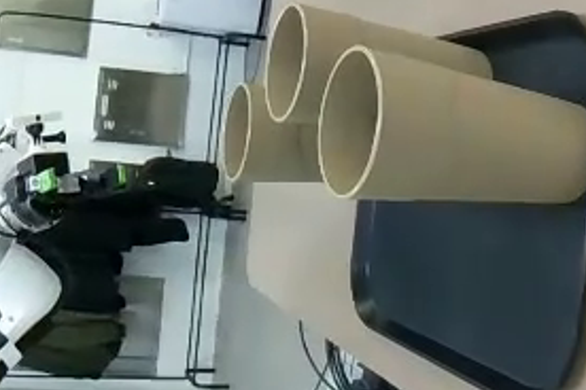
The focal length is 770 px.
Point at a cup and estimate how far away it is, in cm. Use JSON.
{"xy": [410, 130], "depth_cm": 39.0}
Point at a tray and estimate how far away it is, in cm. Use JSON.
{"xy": [476, 285], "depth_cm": 56.5}
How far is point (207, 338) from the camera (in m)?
4.547
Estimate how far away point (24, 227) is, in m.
0.988
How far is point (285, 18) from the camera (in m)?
0.547
